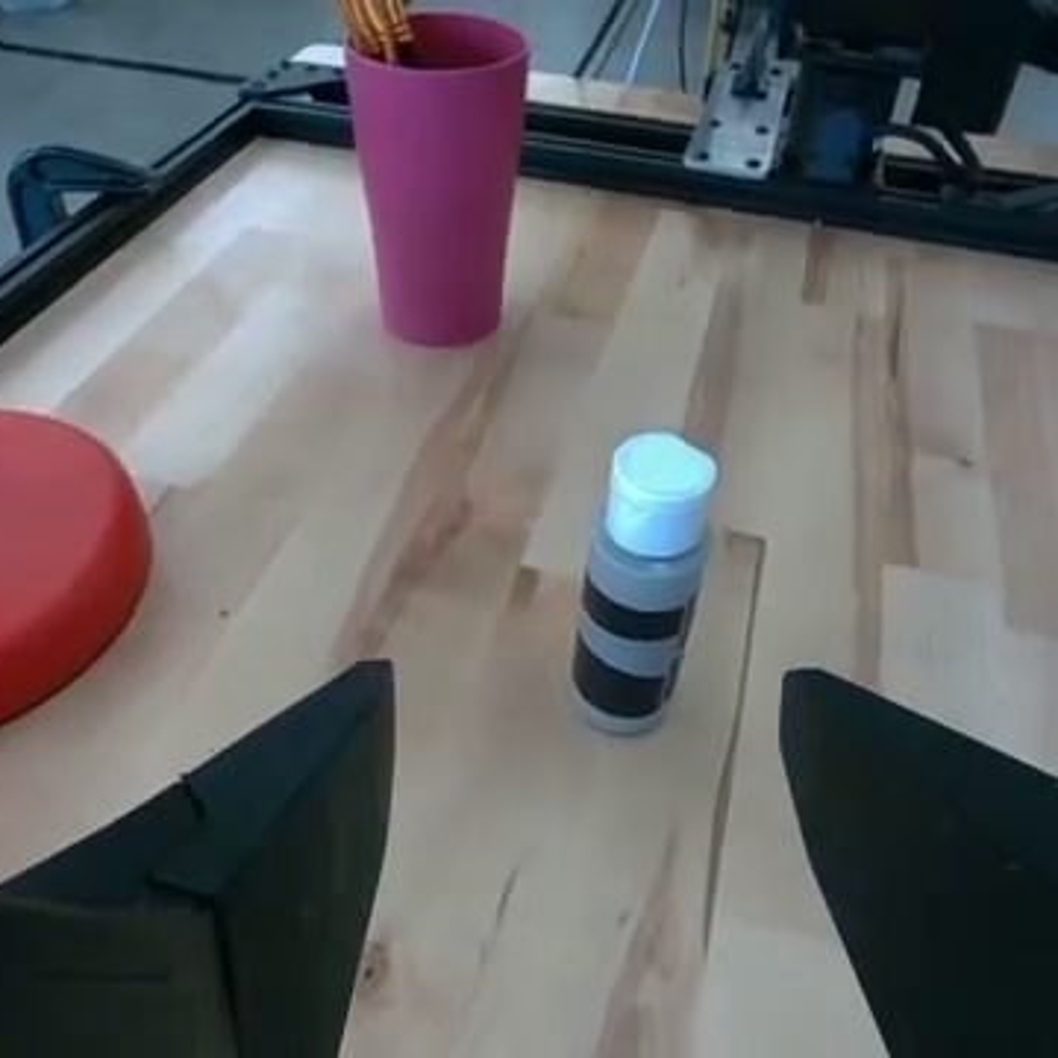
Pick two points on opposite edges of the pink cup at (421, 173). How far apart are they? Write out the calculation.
Actual size: about 7.0 cm
Endpoints: (360, 173), (518, 173)
Apparent size = 518 - 360 = 158 px
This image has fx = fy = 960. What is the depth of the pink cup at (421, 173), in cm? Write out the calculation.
Distance from the camera = focal length * actual size / apparent size = 960 * 7.0 / 158 = 42.5 cm
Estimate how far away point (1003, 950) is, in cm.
6.7
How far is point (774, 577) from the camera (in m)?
0.354
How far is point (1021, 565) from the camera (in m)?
0.362
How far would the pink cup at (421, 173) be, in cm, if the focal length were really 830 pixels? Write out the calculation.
Distance from the camera = focal length * actual size / apparent size = 830 * 7.0 / 158 = 36.8 cm
